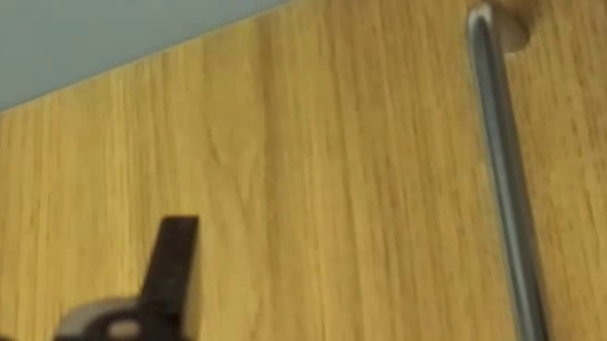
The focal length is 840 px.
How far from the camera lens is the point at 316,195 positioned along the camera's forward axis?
24.9cm

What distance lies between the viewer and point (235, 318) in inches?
10.04

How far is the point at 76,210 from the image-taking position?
0.298 m

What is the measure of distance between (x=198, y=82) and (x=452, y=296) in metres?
0.112

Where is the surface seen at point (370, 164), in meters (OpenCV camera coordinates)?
(0.019, -0.002, 0.242)

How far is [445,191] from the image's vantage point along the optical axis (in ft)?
0.754

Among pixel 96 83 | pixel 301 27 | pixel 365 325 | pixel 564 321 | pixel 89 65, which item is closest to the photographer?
pixel 564 321

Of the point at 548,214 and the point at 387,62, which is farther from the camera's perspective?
the point at 387,62

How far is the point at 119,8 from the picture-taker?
846 millimetres

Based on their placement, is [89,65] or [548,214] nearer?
[548,214]

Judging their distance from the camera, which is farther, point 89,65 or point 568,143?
point 89,65

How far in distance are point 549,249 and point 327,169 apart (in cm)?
6.7

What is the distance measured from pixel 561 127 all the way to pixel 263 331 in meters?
0.102

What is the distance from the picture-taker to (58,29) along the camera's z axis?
0.887m

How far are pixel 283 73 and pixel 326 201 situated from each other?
0.146 ft

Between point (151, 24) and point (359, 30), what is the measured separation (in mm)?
599

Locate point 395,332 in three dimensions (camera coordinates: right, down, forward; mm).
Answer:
(24, 43, 229)

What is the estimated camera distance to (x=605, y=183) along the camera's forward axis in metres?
0.210

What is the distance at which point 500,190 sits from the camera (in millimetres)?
206

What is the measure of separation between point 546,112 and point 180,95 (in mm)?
122

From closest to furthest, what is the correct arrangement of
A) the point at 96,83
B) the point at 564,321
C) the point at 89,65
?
the point at 564,321 < the point at 96,83 < the point at 89,65

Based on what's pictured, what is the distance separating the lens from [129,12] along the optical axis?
83.7 centimetres

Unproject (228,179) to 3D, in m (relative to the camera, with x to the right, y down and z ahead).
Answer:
(-0.024, 0.003, 0.267)
